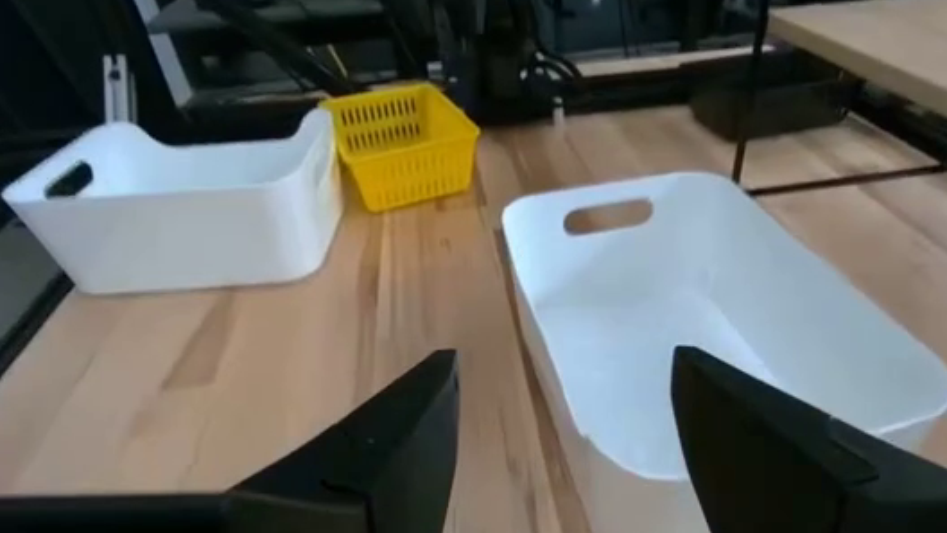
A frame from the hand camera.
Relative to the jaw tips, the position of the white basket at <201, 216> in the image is higher.
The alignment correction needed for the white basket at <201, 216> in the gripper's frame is 216 millimeters left and 39 millimeters down.
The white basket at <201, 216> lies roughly 340 millimeters from the fingertips.
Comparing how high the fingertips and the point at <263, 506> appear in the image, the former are higher.
